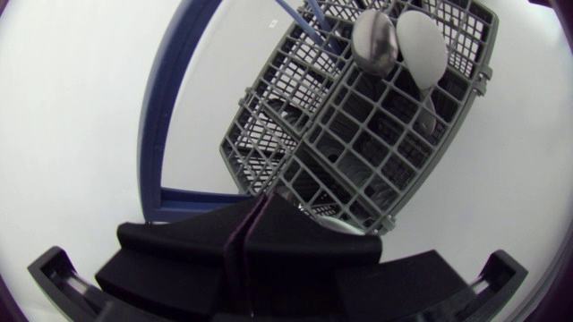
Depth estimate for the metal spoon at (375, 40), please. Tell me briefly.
In camera coordinates, the metal spoon at (375, 40) has a depth of 8 cm.
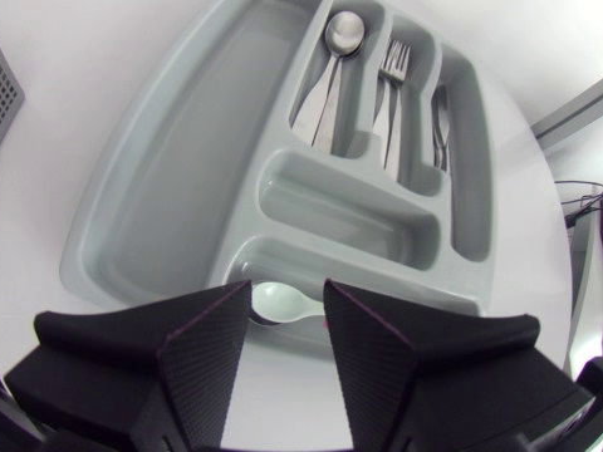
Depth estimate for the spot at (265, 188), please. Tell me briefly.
In camera coordinates, the spot at (265, 188) has a depth of 18 cm.
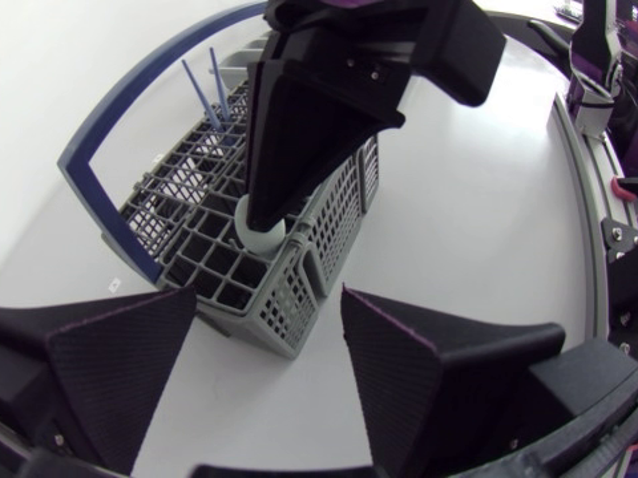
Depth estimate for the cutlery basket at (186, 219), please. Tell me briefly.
In camera coordinates, the cutlery basket at (186, 219) has a depth of 18 cm.
